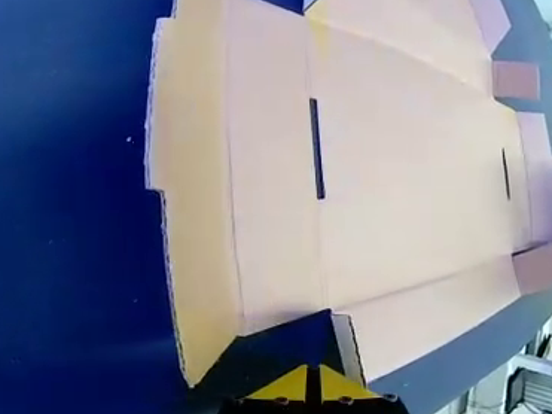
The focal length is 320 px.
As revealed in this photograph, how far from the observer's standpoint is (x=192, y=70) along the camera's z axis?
0.351 feet

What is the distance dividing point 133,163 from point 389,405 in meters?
0.110

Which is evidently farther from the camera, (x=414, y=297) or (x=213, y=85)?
(x=414, y=297)

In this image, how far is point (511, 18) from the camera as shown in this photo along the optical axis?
28.6cm

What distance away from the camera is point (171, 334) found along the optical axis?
0.325ft

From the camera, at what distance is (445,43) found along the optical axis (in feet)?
0.600

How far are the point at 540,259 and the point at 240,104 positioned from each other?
243 millimetres

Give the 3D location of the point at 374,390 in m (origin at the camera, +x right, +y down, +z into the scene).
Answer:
(0.049, 0.095, 0.137)

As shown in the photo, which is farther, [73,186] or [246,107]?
[246,107]

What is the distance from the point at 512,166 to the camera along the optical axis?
21.7 centimetres

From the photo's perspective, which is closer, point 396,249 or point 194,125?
point 194,125

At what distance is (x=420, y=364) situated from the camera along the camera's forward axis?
153mm

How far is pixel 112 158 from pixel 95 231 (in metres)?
0.024

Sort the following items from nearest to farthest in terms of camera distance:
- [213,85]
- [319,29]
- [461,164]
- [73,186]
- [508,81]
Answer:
[73,186], [213,85], [319,29], [461,164], [508,81]

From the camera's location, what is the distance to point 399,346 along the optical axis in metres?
0.141

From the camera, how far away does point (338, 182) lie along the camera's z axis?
0.432 ft

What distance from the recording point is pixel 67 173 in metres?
0.088

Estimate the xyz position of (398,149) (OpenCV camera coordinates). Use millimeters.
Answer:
(61, -31, 150)

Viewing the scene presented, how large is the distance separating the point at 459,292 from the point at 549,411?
1.965 metres

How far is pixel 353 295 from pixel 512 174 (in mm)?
202

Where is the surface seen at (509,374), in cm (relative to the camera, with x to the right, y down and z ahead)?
(119.5, 83.2, 111.2)

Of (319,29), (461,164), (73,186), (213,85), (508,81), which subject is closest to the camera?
(73,186)
